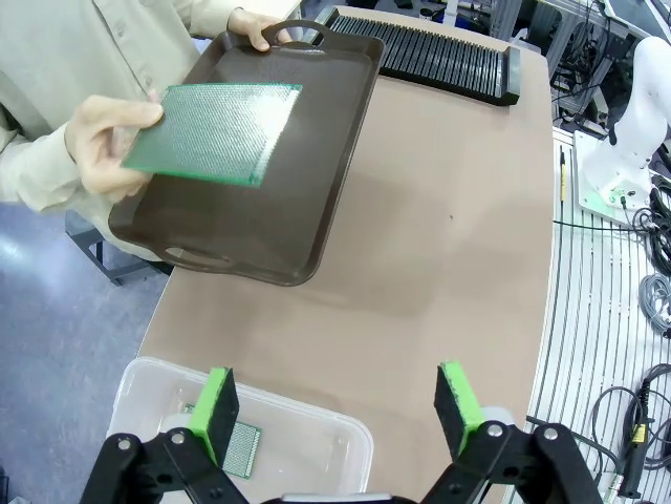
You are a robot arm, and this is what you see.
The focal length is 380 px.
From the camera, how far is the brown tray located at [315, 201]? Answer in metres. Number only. 0.428
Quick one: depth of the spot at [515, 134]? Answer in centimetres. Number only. 66.6
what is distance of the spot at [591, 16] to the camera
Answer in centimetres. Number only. 113.9
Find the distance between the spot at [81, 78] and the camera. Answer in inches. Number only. 14.4
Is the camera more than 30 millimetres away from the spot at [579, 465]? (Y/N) Y
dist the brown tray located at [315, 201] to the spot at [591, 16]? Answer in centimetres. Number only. 167.5
